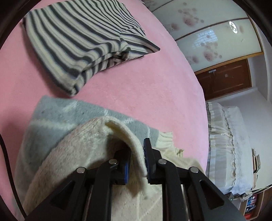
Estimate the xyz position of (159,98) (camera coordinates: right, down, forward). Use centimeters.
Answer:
(6.1, -4.1, 25.6)

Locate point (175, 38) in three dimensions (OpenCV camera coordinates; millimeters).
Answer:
(690, -1323, 1361)

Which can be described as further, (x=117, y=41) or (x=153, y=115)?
(x=153, y=115)

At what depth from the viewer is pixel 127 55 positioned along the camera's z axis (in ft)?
0.432

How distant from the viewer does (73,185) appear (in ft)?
0.163

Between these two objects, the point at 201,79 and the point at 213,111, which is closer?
the point at 213,111

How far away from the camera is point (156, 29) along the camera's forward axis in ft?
1.712

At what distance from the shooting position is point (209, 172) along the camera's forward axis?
0.816m

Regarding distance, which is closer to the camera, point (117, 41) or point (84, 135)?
point (84, 135)

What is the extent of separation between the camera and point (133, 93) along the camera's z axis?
191 mm

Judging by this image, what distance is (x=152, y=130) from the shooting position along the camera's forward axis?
0.584 feet

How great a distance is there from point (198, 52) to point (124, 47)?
1.937 meters

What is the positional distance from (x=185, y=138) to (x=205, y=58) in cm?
184.0

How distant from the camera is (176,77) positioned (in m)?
0.420

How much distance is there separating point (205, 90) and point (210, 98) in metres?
0.291

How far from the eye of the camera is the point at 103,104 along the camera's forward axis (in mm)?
140

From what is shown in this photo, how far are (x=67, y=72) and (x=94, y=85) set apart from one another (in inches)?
2.21

